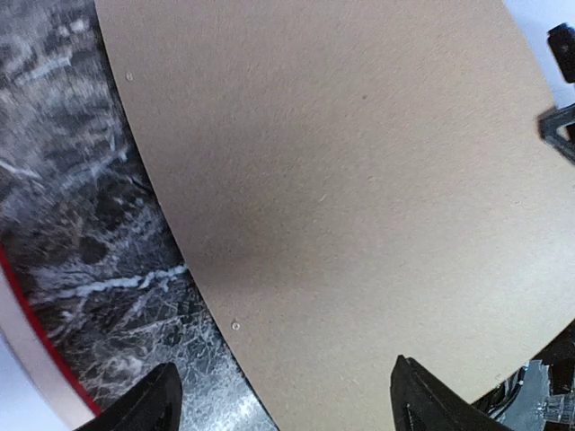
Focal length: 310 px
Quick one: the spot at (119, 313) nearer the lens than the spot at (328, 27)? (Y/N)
Y
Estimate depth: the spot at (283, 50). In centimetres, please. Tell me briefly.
About 17.2cm from the camera.
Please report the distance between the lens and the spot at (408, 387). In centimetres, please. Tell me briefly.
Somewhere near 7.8cm.
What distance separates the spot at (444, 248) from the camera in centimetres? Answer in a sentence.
The depth is 17.4cm.
